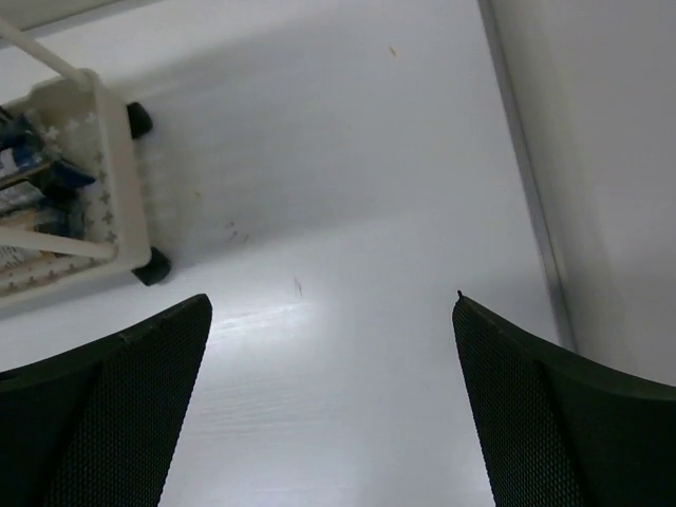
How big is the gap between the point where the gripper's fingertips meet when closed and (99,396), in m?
0.080

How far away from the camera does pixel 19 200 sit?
39.6 centimetres

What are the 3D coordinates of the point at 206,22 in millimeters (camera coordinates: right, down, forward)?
(-164, -266, 478)

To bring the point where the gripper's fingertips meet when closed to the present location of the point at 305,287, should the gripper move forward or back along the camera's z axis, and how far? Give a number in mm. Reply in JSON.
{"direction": "forward", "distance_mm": 271}

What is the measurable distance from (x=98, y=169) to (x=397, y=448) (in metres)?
0.412

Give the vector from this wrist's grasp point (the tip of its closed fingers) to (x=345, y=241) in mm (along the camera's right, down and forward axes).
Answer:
(4, -28, 270)

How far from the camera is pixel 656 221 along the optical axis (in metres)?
0.344

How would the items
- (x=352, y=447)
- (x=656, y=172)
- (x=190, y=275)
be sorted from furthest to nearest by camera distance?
(x=190, y=275) → (x=352, y=447) → (x=656, y=172)

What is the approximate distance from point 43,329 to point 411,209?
1.412ft

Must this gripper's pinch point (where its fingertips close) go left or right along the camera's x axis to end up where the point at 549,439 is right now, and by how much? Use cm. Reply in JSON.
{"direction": "right", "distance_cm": 4.3}

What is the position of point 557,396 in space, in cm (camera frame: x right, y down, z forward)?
(3.8, 2.6, 7.4)

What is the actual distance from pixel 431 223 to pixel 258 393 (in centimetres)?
24.2

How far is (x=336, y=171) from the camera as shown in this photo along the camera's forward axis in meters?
0.429

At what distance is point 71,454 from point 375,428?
0.352 metres

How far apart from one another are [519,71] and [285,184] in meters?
0.260

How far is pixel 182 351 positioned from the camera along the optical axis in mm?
123

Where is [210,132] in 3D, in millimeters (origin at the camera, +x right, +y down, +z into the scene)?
(-152, -131, 460)

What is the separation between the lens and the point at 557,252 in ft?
1.279

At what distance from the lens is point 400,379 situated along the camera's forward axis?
394mm

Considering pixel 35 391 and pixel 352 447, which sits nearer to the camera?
pixel 35 391

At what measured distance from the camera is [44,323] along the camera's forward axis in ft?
1.524

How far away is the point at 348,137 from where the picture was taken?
1.415 feet

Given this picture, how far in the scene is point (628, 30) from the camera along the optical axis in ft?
1.178

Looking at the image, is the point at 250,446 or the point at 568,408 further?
the point at 250,446

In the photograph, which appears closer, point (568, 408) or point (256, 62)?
point (568, 408)

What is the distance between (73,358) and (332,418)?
345 mm

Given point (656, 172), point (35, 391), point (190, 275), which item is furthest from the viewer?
point (190, 275)
